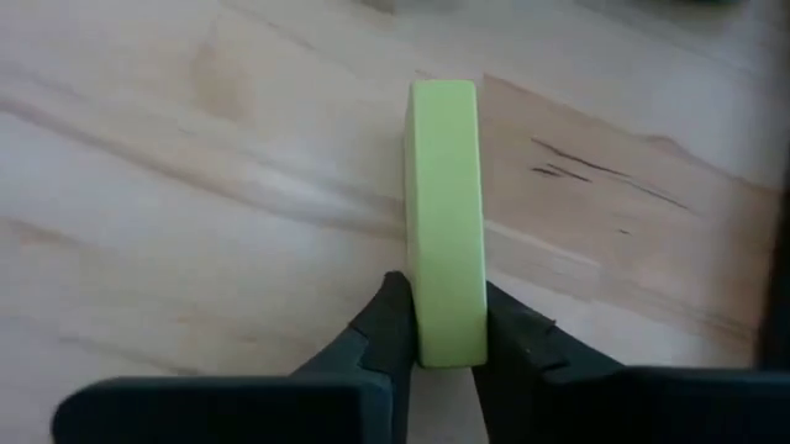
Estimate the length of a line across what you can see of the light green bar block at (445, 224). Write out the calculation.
True span ≈ 6.4 cm
Endpoints: (440, 80), (450, 367)
Apparent span = √((450 − 440)² + (367 − 80)²) = 287 px
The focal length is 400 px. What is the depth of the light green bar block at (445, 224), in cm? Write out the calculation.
Distance from the camera = focal length × true span / apparent span = 400 × 6.4 / 287 = 8.9 cm
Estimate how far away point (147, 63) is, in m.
0.113
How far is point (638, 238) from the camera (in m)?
0.114
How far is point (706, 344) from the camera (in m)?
0.111
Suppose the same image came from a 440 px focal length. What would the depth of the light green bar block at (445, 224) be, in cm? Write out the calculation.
Distance from the camera = focal length × true span / apparent span = 440 × 6.4 / 287 = 9.8 cm
